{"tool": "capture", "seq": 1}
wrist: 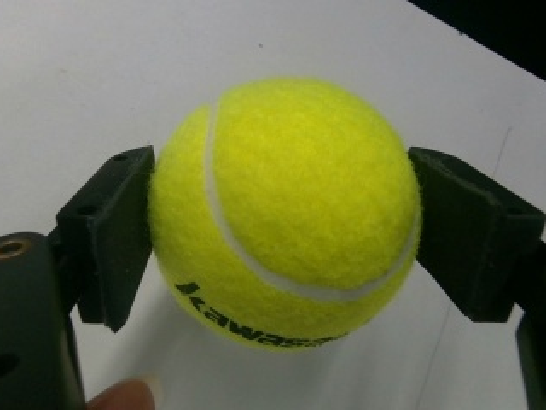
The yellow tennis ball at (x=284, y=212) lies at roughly 6.9 centimetres from the camera.
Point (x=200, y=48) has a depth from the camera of 20.1 centimetres.
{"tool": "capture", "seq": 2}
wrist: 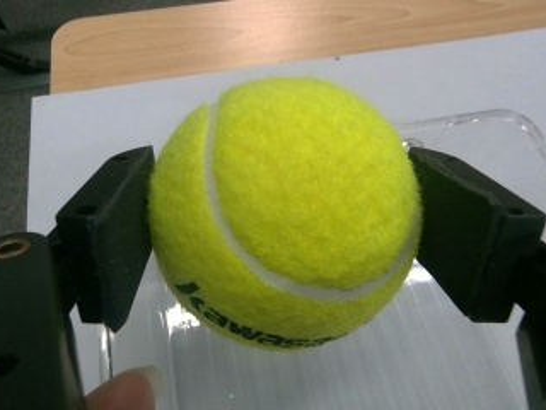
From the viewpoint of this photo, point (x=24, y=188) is 91.0 centimetres away.
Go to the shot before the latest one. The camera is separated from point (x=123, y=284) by 8.3 centimetres.
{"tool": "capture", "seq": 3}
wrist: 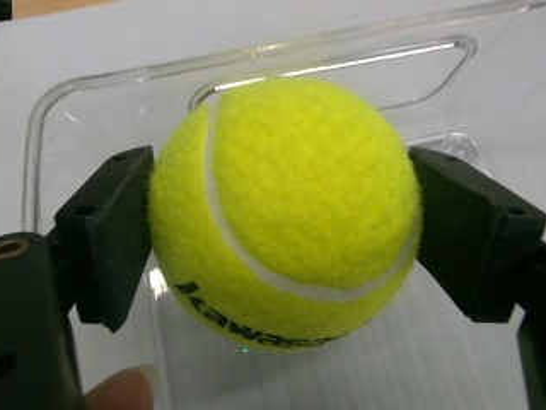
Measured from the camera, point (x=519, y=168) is 16.4 centimetres away.
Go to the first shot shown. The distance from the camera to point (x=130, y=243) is 8.7 centimetres.
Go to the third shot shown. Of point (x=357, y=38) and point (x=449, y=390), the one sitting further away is point (x=449, y=390).
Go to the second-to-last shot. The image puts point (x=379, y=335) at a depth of 17.3 centimetres.
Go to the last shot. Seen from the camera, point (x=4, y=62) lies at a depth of 18.0 centimetres.
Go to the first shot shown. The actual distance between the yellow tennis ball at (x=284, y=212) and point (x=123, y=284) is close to 4.2 centimetres.
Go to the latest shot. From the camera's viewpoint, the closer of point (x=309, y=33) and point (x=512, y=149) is point (x=512, y=149).
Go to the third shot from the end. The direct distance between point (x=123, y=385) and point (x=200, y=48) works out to 16.7 centimetres.
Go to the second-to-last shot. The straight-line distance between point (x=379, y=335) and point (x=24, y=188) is 100.9 centimetres.
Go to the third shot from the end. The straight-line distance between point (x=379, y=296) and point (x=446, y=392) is 10.6 centimetres.
